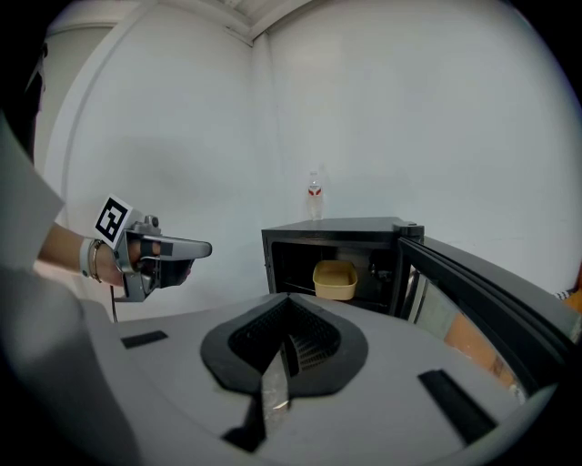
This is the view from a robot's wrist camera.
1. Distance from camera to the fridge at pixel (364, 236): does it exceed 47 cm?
no
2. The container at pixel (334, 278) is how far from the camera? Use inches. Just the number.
15.8
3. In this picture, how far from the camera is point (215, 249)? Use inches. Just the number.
23.9
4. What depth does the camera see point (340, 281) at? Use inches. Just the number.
15.1
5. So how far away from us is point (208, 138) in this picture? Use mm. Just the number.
541
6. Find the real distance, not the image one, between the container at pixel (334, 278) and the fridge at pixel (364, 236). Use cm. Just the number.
21.1
